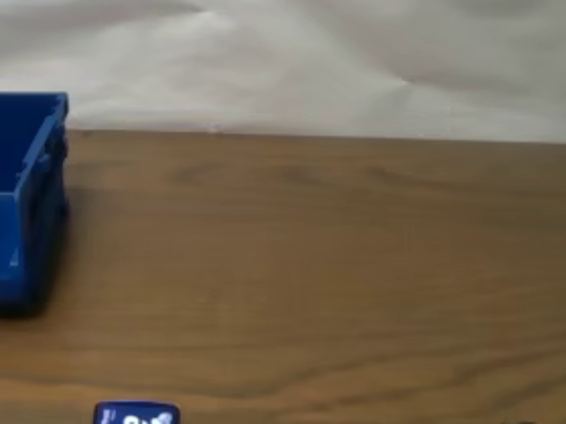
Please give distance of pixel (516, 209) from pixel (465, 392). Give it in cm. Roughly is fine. 23 centimetres
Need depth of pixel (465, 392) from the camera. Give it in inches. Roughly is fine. 14 inches
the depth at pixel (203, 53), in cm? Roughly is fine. 57 centimetres
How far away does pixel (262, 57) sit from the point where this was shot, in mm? 574 millimetres
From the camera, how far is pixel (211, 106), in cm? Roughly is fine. 59 centimetres
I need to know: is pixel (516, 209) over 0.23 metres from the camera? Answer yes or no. yes
